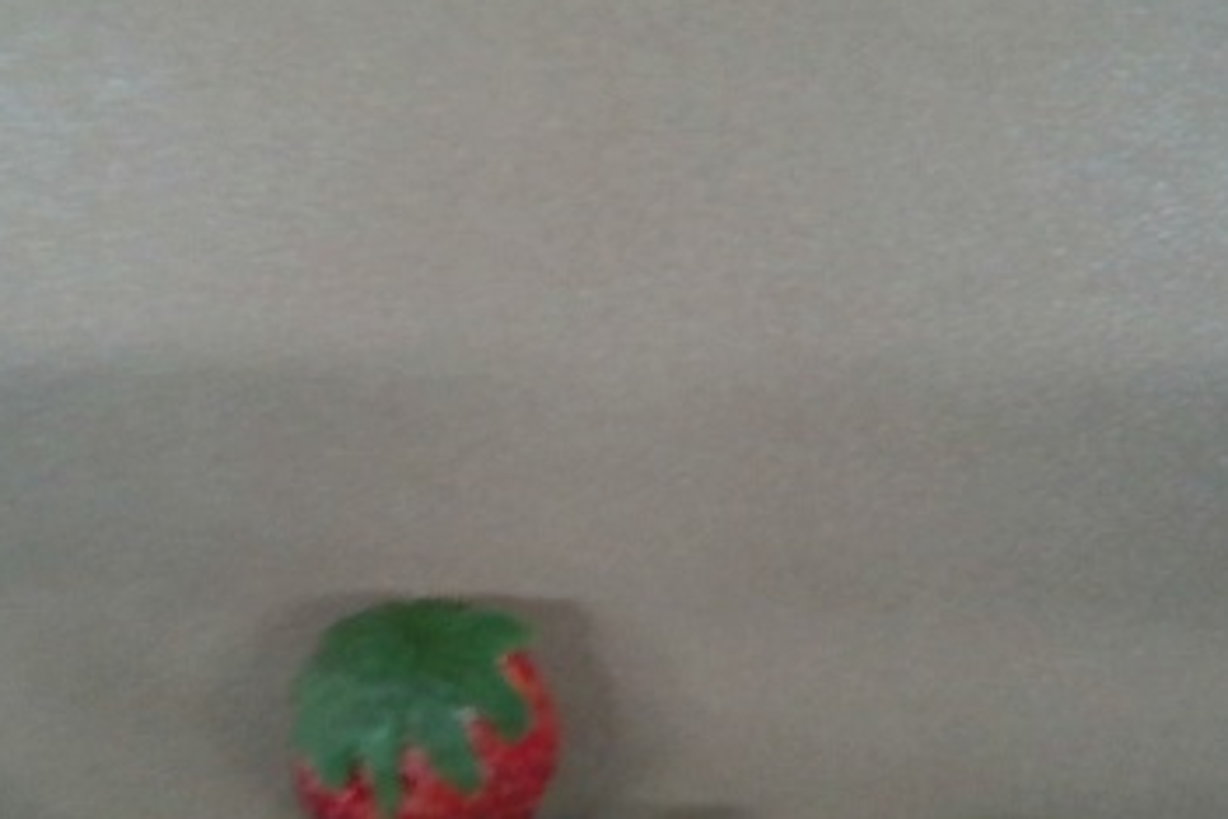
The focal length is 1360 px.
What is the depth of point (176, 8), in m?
0.17
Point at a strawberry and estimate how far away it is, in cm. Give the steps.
Pixel: (421, 701)
Endpoints: (307, 676), (541, 793)
Size in pixels = √((541 - 307)² + (793 - 676)²) = 262 px
Physical size ≈ 3.1 cm
Depth = focal length × physical size / size in pixels = 1360 × 3.1 / 262 = 16.1 cm
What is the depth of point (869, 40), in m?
0.16
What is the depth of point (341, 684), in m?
0.16
